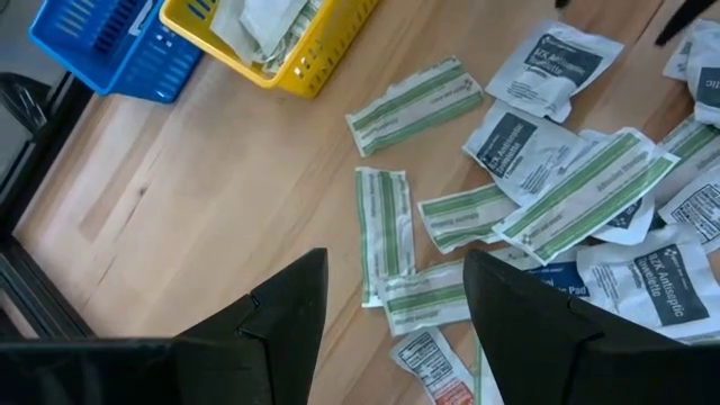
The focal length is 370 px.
Suppose a robot must pull the green-striped strip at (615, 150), not push it, so it ends up further off-centre in the image. Which side of the green-striped strip should the gripper hold, left or right? Format: JSON -> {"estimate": "right"}
Turning the photo upside down by flipping it top to bottom, on which side would the green-striped strip appear, right or left? Format: JSON -> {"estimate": "right"}
